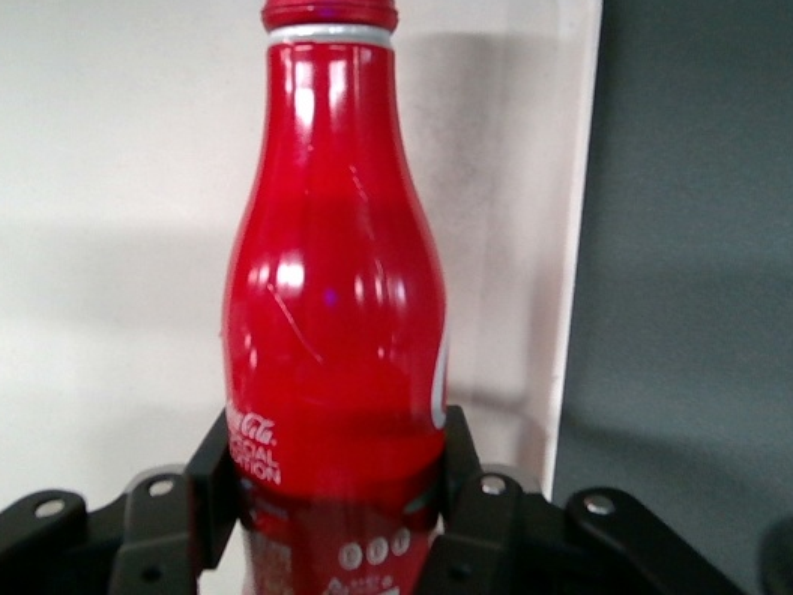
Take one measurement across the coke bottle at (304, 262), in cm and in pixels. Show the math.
Real size ≈ 4.2 cm
Edge pixels: (232, 262), (437, 262)
Size in pixels = 437 − 232 = 205 px
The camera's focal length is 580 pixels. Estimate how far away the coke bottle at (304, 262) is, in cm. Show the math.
Distance = focal length × real size ÷ size in pixels = 580 × 4.2 ÷ 205 = 11.9 cm
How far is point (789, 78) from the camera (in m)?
0.155
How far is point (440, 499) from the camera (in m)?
0.131
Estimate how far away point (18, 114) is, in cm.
20.5
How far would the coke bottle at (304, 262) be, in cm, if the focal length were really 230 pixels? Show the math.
Distance = focal length × real size ÷ size in pixels = 230 × 4.2 ÷ 205 = 4.7 cm
